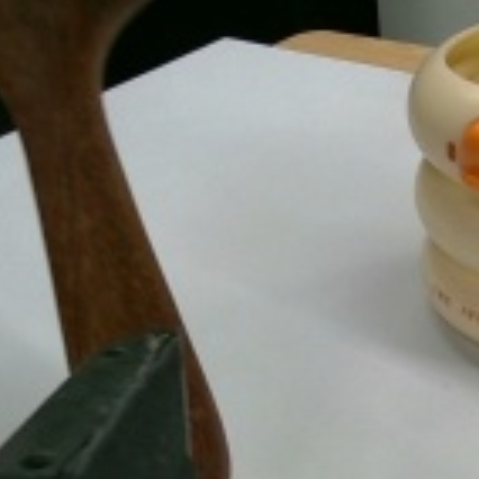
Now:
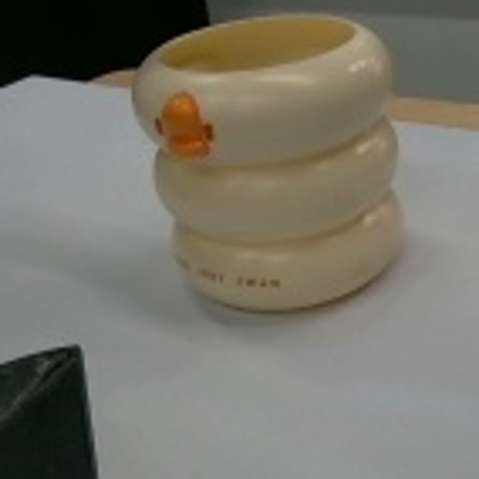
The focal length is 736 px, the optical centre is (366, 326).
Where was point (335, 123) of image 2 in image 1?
out of view
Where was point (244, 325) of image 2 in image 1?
out of view
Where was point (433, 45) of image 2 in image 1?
out of view
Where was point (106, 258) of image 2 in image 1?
[334, 267]
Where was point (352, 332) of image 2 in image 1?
out of view
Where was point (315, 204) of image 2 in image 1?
out of view
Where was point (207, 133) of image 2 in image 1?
out of view
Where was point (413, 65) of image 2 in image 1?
out of view
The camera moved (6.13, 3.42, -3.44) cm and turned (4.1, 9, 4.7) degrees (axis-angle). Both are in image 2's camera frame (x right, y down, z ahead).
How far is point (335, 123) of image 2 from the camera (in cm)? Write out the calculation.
In image 1: out of view, so can't triangulate
Estimated depth ≈ 26.7 cm
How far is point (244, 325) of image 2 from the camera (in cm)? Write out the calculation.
In image 1: out of view, so can't triangulate
Estimated depth ≈ 30.5 cm
